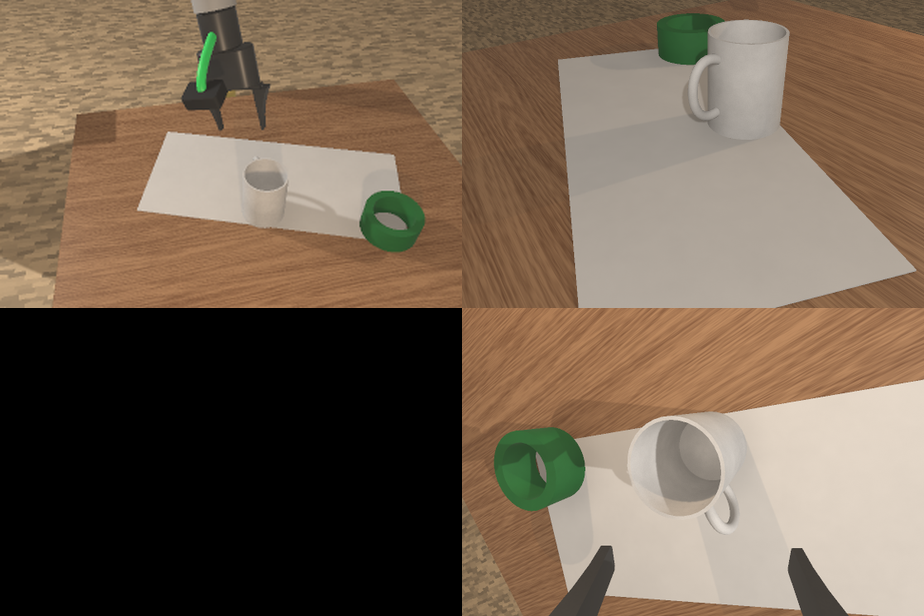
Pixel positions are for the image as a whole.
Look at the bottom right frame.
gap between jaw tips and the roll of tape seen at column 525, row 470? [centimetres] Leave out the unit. 36.8
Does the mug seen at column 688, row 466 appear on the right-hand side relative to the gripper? No.
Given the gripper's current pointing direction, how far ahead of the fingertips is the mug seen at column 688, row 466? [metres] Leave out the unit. 0.192
